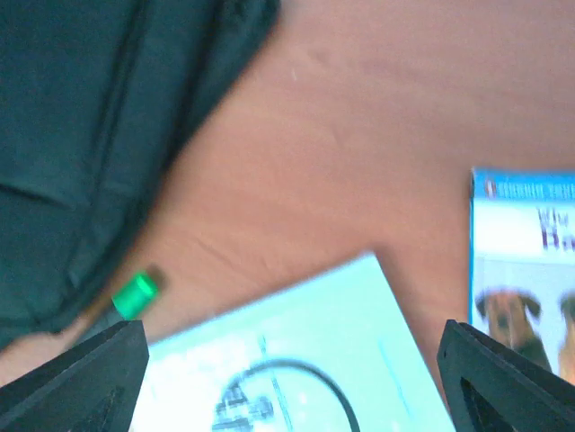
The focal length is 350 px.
The white booklet at pixel (x=296, y=369) lies roughly 17 cm from the fingertips.
The dog book at pixel (x=531, y=261) lies roughly 23 cm from the fingertips.
The green highlighter at pixel (x=135, y=295) lies roughly 24 cm from the fingertips.
